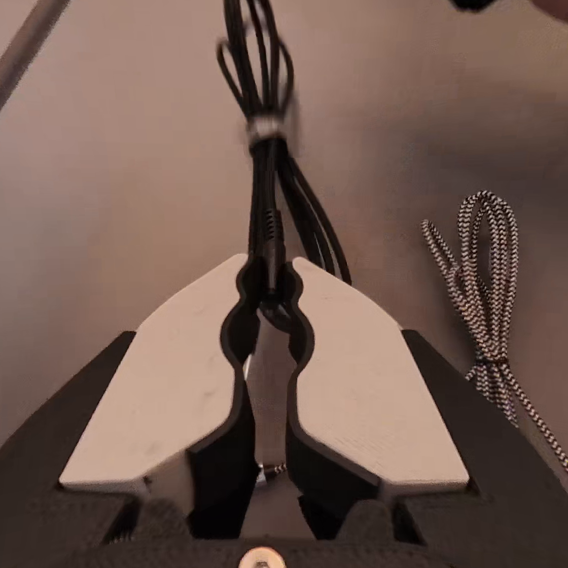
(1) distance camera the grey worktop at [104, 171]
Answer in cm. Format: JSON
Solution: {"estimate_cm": 25.1}
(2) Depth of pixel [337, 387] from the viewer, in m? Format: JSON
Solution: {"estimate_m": 0.080}
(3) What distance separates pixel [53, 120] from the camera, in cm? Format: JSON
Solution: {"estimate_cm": 26.3}
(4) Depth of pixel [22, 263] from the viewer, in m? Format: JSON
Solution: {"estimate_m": 0.237}
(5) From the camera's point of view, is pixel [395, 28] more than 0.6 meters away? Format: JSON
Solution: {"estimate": false}
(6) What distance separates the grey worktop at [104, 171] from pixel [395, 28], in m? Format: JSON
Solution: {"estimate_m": 0.209}
